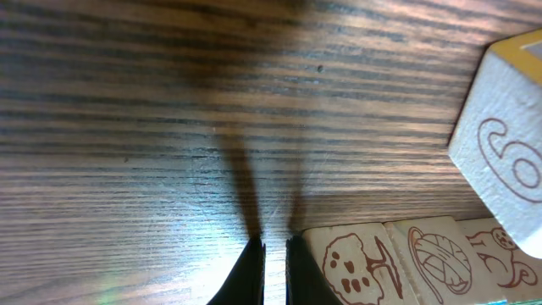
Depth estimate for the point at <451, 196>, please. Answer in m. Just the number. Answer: 0.094
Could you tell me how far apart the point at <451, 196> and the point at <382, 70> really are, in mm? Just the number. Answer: 66
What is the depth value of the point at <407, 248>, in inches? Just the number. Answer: 3.7
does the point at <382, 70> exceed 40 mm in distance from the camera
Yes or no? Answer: Yes
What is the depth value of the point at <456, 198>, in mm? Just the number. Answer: 95
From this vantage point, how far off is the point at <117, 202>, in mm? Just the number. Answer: 68
